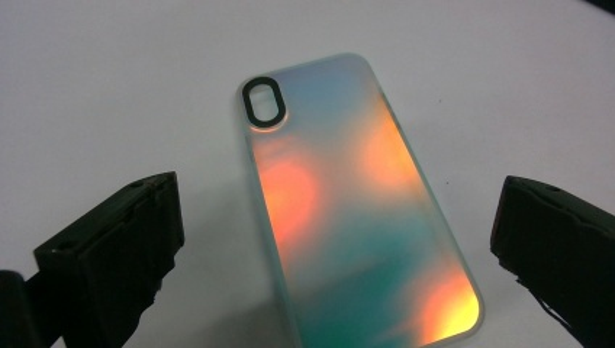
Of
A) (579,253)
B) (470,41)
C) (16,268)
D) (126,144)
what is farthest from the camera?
(470,41)

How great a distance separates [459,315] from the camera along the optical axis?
0.415 ft

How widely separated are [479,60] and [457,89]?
26 mm

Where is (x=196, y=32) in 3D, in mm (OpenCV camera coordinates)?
(-69, -89, 196)

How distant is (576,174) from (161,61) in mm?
229

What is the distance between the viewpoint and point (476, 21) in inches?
7.56

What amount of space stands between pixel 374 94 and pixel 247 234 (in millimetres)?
99

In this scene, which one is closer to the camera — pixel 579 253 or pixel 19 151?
pixel 579 253

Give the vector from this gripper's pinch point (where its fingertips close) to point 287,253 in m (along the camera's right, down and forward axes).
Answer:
(-0.018, 0.027, 0.025)

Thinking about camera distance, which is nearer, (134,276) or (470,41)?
(134,276)

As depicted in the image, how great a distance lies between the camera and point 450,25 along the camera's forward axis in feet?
0.63

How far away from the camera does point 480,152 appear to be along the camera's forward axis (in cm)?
15.6

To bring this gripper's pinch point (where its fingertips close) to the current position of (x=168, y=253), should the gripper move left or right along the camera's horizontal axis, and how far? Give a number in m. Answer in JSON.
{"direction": "left", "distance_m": 0.045}

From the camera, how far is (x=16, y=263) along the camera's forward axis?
13.9 centimetres

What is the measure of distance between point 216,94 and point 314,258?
105mm

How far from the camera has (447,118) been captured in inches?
6.48

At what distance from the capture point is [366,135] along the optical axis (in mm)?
162

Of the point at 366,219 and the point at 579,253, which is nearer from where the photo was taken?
the point at 579,253

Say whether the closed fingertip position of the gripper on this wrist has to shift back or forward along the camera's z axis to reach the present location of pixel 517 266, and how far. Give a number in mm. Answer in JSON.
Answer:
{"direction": "back", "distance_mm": 34}

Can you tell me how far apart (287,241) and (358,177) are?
4.5 centimetres

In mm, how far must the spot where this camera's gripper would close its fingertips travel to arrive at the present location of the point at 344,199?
36

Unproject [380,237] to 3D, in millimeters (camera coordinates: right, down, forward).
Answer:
(33, 28, 141)

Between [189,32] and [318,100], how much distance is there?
3.83 inches

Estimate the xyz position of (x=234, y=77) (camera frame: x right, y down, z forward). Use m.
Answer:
(-0.042, -0.055, 0.180)

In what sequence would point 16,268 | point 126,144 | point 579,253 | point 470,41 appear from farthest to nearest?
1. point 470,41
2. point 126,144
3. point 16,268
4. point 579,253

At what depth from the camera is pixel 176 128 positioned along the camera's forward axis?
0.17 metres

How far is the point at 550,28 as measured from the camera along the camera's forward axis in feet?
0.61
